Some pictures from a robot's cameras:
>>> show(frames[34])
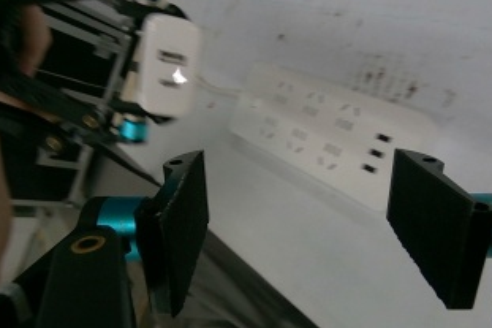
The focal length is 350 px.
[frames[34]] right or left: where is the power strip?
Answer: right
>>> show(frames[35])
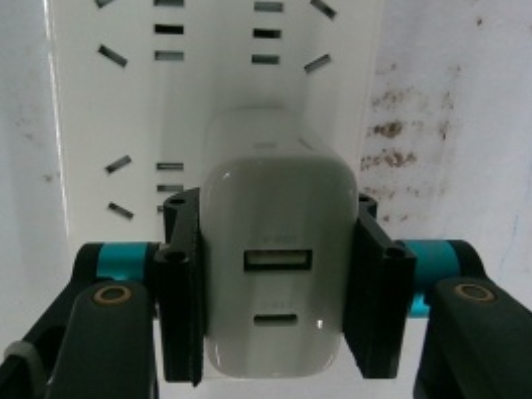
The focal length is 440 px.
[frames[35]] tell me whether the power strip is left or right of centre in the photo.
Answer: left
